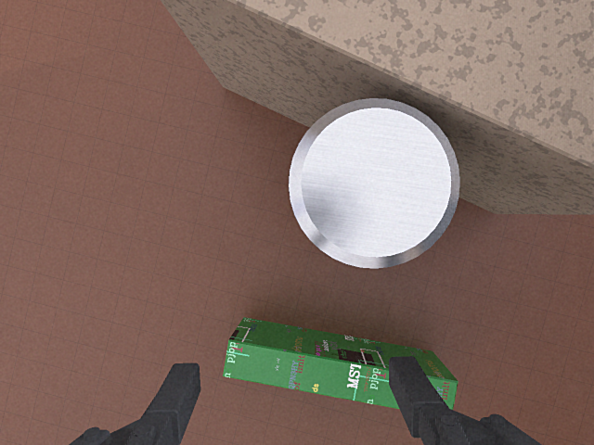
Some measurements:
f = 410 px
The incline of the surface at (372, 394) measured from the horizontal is 0°.
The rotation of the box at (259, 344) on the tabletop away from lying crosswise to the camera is 10°.
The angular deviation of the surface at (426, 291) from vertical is 90°.
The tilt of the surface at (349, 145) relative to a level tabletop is 0°.
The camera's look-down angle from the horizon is 87°.
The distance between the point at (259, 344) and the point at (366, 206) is 12 cm.
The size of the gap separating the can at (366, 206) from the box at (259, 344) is 6 cm.
